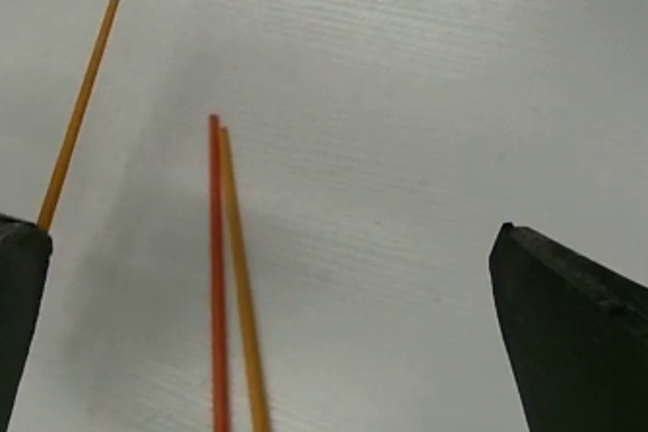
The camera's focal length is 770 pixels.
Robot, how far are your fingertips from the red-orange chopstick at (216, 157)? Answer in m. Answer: 0.242 m
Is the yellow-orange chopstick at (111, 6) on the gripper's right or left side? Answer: left
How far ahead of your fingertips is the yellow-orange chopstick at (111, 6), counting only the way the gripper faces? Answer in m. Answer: 0.248 m
